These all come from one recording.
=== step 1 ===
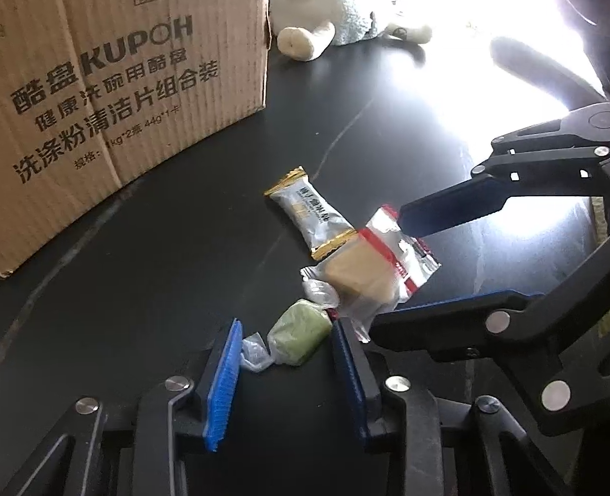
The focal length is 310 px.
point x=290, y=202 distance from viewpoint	161mm
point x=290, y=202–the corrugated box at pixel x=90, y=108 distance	120mm
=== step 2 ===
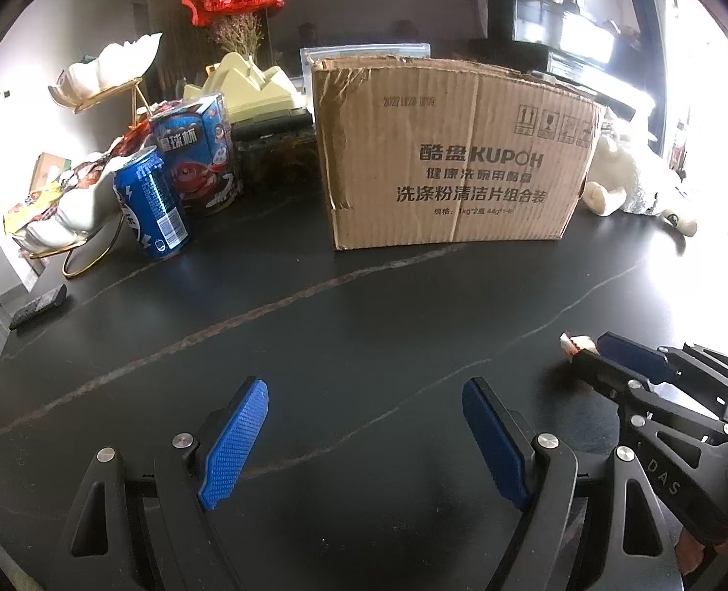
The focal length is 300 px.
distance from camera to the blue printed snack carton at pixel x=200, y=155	266mm
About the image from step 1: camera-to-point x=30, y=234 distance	125mm
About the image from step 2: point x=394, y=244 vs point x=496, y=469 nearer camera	point x=496, y=469
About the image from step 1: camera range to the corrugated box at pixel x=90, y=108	117mm
